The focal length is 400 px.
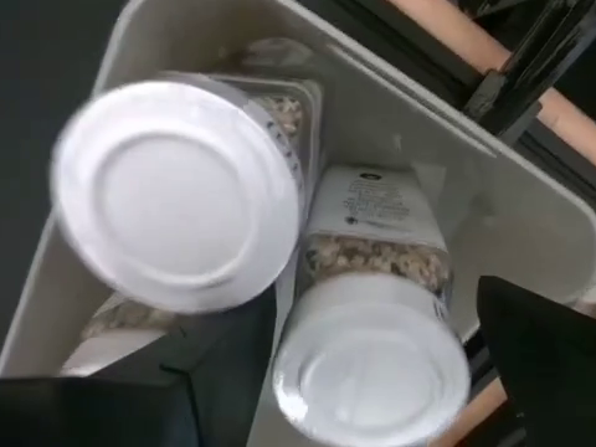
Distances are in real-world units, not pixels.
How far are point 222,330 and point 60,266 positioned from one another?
0.258ft

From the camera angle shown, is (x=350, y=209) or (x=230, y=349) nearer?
(x=230, y=349)

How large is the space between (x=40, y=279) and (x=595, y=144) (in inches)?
8.43

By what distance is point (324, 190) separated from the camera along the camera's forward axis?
0.451ft

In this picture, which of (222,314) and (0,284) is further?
(0,284)

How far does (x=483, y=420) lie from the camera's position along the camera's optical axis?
22.8 centimetres

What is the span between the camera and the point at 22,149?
198mm

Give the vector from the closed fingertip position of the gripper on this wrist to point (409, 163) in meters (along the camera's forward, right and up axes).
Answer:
(0.060, 0.026, 0.045)

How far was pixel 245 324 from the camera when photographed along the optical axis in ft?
0.264

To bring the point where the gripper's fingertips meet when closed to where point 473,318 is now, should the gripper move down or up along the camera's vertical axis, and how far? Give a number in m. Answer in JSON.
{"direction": "down", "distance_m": 0.025}

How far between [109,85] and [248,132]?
0.152 ft

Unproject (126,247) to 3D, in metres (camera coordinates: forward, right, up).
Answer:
(0.087, -0.035, -0.005)

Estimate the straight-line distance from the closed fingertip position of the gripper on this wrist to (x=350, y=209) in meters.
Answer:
0.026

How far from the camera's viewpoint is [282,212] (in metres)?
0.078

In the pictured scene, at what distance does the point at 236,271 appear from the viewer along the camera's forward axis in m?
0.082

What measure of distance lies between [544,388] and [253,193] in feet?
0.216

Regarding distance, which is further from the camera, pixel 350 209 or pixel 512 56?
pixel 512 56

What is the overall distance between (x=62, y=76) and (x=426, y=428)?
7.67 inches

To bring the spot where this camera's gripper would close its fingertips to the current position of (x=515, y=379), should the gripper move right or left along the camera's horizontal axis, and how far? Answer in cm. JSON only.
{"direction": "right", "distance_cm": 2.4}

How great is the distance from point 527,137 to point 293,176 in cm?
11.9

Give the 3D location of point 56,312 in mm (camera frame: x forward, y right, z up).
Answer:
(140, -79, -29)

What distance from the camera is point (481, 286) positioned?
0.325ft

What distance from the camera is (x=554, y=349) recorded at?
68mm

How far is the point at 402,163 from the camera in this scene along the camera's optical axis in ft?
0.550

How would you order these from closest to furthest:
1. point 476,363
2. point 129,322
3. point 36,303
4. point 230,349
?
point 230,349
point 129,322
point 36,303
point 476,363

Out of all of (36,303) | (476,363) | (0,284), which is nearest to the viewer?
(36,303)

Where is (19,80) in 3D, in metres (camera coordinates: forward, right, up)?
(0.186, -0.120, 0.062)
